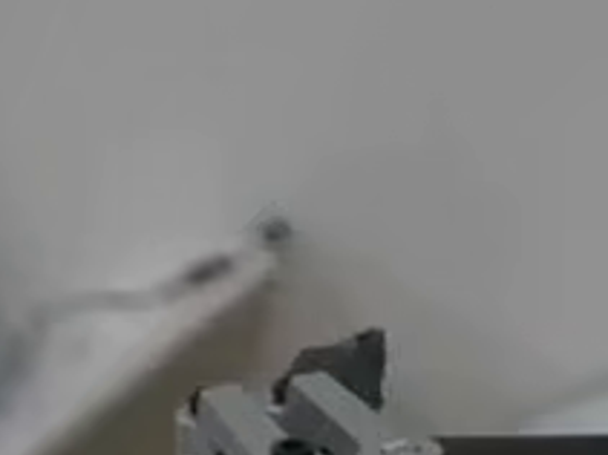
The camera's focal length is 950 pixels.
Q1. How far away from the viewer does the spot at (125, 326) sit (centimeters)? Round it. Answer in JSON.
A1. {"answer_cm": 69}

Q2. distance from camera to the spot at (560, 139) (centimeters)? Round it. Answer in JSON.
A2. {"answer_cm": 64}

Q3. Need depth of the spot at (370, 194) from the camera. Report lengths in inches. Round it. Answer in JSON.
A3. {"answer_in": 28}

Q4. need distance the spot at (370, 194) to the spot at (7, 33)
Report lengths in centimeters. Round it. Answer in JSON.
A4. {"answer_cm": 31}

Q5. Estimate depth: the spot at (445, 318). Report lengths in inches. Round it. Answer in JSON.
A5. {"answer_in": 28}

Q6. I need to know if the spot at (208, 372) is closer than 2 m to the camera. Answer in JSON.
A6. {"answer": true}

